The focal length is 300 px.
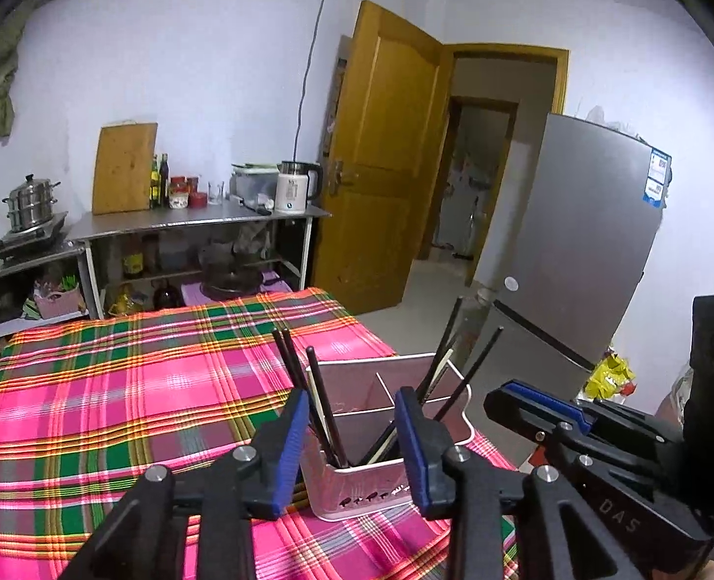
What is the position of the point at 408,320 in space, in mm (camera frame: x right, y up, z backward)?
(364, -213, -2119)

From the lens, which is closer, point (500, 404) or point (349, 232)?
point (500, 404)

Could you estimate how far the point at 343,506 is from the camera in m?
0.240

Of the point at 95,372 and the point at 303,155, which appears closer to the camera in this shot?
the point at 95,372

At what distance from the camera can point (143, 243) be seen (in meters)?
1.190

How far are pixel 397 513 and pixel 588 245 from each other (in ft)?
3.143

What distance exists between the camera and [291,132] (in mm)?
1555

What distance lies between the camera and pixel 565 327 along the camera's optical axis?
0.862m

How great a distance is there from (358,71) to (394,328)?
1.569 meters

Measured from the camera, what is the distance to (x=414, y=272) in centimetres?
307.3

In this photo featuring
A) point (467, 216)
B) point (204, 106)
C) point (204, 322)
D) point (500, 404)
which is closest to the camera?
point (500, 404)

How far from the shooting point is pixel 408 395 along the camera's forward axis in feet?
0.356

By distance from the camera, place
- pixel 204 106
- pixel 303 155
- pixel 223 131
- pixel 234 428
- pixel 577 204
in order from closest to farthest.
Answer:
pixel 234 428
pixel 577 204
pixel 204 106
pixel 223 131
pixel 303 155

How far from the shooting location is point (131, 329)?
0.433 meters

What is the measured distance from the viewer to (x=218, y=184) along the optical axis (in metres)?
1.409

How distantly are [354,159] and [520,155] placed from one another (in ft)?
5.968

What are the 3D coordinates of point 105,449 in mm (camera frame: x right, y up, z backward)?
(-298, -180, -226)

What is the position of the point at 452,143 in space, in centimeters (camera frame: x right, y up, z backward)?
(107.3, 167.2, -303.7)

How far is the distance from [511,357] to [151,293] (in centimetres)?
172.4

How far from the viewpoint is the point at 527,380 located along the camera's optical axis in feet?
3.228

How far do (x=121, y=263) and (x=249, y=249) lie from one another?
0.696 m

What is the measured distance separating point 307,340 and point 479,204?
12.836ft

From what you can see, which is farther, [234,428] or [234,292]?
[234,292]
